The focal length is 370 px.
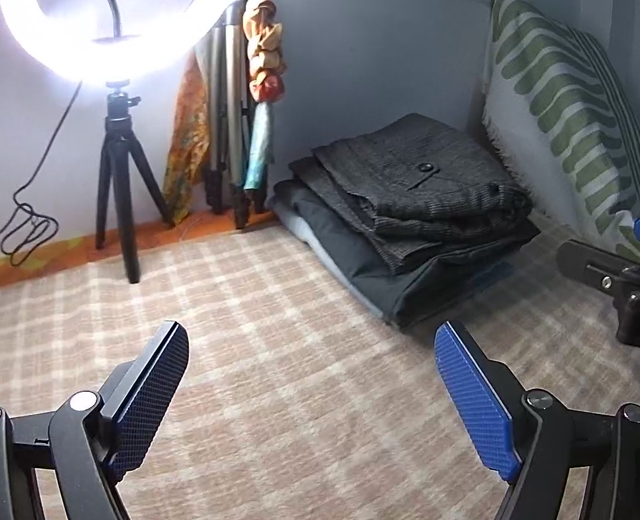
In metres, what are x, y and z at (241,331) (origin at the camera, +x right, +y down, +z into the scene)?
(-0.074, 0.068, 0.334)

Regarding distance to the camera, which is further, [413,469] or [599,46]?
[599,46]

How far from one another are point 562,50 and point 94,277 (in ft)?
2.90

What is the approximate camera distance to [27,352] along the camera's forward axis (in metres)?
0.27

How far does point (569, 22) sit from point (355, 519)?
1.25m

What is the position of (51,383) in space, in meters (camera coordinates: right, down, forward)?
(-0.236, 0.118, 0.247)

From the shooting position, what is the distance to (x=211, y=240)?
453 millimetres

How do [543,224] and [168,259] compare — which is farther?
[543,224]

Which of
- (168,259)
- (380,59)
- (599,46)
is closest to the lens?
(168,259)

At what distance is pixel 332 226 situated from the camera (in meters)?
0.39

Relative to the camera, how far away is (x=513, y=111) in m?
0.59

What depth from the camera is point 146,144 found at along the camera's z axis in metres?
0.42

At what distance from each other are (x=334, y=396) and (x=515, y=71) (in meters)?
0.66

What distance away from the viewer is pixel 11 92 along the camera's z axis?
27.1 centimetres

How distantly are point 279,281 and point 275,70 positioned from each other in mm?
240

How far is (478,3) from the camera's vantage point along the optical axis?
552mm

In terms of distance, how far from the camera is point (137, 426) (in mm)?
74

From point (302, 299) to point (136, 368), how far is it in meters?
0.29

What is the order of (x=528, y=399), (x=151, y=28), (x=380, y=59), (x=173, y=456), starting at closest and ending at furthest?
(x=528, y=399), (x=173, y=456), (x=151, y=28), (x=380, y=59)

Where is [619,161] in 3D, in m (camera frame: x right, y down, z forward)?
(0.606, -0.177, 0.528)

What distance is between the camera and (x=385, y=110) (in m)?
0.59

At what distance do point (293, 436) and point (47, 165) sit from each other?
40.9 cm

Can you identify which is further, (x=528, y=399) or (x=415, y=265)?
(x=415, y=265)
